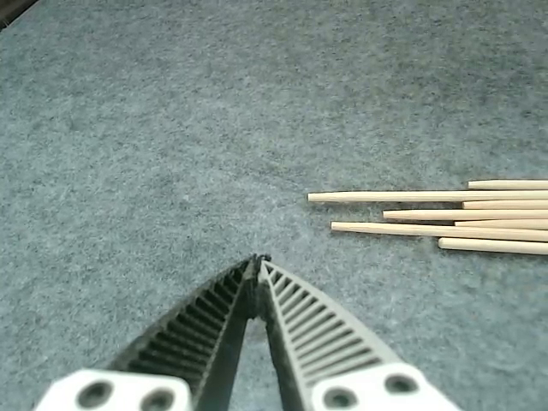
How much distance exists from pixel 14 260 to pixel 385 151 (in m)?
0.225

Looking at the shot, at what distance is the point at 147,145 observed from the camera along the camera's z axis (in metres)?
0.258

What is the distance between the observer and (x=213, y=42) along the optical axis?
31.1cm

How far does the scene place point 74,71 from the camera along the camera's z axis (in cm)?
31.1

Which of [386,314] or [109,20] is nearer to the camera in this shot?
[386,314]

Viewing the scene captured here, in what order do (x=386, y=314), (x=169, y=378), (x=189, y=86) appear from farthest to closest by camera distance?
(x=189, y=86)
(x=386, y=314)
(x=169, y=378)

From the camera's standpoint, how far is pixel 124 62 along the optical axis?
0.310m

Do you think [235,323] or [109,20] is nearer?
[235,323]

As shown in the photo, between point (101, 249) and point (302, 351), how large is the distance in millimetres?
163

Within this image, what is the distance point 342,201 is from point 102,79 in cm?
21.1

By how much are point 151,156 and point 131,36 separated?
139 mm

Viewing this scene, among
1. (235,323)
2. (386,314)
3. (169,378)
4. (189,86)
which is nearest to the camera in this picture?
(169,378)

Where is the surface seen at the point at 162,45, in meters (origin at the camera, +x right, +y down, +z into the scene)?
(-0.084, -0.126, 0.317)

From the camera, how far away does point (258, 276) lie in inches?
5.16

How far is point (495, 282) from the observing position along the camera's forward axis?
191 mm

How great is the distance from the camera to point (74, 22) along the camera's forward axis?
0.350m

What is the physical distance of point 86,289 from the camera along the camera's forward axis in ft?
0.680

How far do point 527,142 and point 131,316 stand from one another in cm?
24.5

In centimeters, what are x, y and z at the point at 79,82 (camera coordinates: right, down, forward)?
(-14.5, -9.1, 30.3)

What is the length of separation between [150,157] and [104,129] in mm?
47

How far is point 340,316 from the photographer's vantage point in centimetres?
10.1

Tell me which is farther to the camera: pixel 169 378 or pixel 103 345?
pixel 103 345

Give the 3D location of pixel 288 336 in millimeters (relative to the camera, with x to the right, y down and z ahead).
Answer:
(6, 34, 97)
